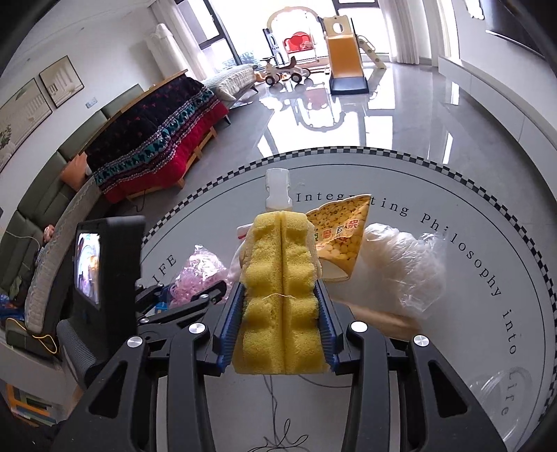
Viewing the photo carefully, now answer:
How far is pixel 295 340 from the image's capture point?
94 mm

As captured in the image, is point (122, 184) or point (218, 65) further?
point (218, 65)

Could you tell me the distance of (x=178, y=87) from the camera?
1.102 meters

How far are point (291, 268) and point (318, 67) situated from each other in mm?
2885

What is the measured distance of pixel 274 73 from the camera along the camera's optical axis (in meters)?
2.016

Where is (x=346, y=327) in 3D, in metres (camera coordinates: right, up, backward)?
(0.028, -0.038, -0.079)

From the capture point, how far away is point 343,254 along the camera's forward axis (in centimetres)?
18.7

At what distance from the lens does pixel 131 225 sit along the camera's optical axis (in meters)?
0.098

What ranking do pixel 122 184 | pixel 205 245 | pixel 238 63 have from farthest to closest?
1. pixel 238 63
2. pixel 122 184
3. pixel 205 245

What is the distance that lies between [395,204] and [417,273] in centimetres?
12.5

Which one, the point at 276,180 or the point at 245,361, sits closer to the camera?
the point at 245,361

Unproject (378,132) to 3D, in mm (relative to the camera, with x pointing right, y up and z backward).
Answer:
(588, 604, -1061)

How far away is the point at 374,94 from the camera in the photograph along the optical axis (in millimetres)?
1413

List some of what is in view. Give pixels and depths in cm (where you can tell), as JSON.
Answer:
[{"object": "pink bag", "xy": [200, 269]}, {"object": "yellow sponge brush", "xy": [282, 296], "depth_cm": 10.8}, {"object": "clear lid", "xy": [501, 393]}, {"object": "white handle", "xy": [277, 190], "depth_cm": 16.9}, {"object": "yellow cup", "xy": [339, 233], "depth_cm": 20.0}, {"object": "crumpled clear plastic bag", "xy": [404, 268]}]

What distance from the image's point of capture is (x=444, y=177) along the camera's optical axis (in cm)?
24.8

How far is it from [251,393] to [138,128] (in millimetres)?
1260

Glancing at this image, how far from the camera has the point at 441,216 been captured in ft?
0.717

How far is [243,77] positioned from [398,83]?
1.570 meters
